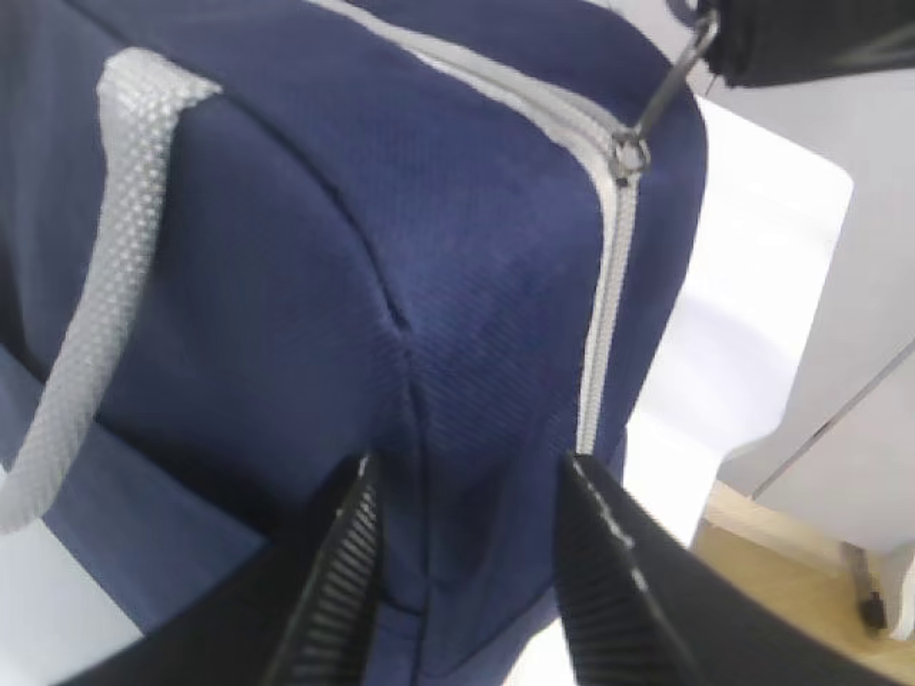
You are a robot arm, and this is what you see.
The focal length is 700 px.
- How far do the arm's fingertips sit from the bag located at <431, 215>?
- 2.1 inches.
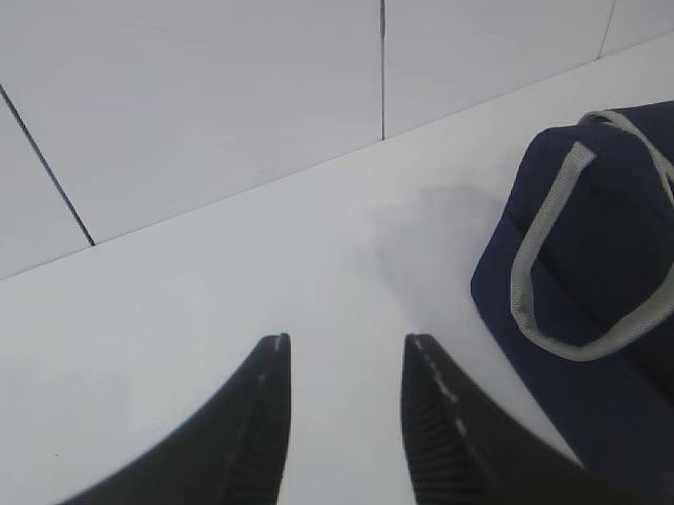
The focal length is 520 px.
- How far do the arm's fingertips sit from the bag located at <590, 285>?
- 11.1 inches.
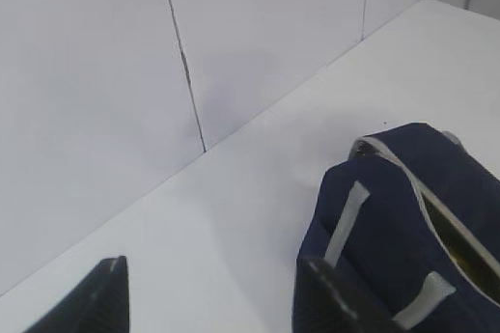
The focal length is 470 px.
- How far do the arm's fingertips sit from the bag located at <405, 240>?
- 12.5 inches.
